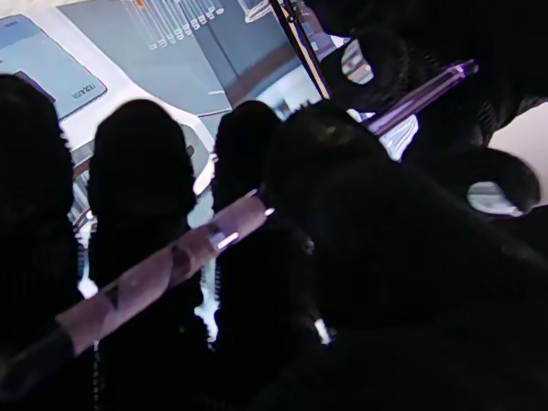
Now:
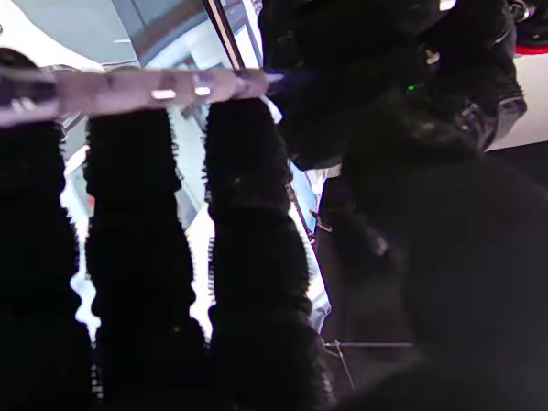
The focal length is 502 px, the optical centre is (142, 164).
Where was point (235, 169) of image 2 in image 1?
moved
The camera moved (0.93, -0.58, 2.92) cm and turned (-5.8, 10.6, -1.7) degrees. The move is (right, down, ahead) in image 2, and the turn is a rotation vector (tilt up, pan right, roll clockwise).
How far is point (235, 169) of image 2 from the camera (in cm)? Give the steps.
Same point in image 1: it moved, so can't triangulate
Depth by eye ~ 11.3 cm
